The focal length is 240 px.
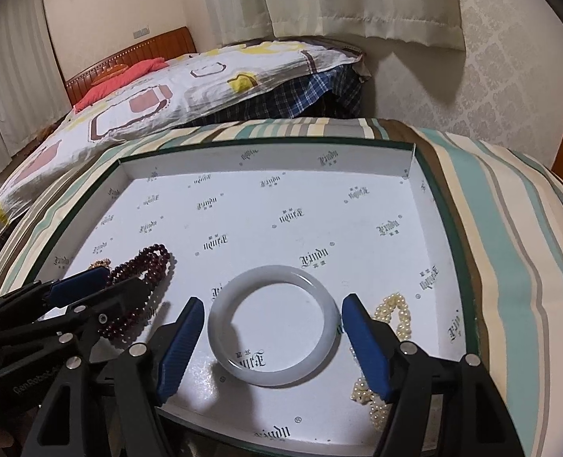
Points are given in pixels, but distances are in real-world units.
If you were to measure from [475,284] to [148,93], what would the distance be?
0.836 m

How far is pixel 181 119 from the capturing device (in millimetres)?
547

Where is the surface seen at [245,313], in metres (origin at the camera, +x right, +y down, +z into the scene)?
(-0.020, 0.049, 0.133)

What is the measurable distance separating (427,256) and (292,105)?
27.15 inches

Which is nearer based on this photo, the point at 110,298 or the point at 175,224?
the point at 110,298

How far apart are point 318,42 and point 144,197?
92.0cm

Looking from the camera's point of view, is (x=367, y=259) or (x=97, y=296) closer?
(x=97, y=296)

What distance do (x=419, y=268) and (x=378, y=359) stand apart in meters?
0.089

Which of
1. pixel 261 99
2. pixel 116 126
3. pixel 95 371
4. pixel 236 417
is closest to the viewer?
pixel 95 371

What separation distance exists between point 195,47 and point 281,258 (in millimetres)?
2786

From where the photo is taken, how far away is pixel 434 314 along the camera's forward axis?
0.374 feet

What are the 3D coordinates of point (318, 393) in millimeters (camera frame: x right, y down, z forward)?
(19, 80, 97)

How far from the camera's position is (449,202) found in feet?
0.552

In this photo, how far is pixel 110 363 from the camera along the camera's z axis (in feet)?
0.203

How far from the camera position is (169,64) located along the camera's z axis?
1629 mm

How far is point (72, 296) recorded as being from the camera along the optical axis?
0.112m

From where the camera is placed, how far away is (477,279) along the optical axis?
12.0cm

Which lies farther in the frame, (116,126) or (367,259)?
(116,126)

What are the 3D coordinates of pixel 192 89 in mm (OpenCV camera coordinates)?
(-247, -399, 574)

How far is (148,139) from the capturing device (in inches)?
15.56

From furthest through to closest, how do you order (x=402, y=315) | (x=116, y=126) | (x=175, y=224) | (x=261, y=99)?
(x=261, y=99) > (x=116, y=126) > (x=175, y=224) > (x=402, y=315)

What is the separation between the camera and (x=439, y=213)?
133 mm

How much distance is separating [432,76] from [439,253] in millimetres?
721
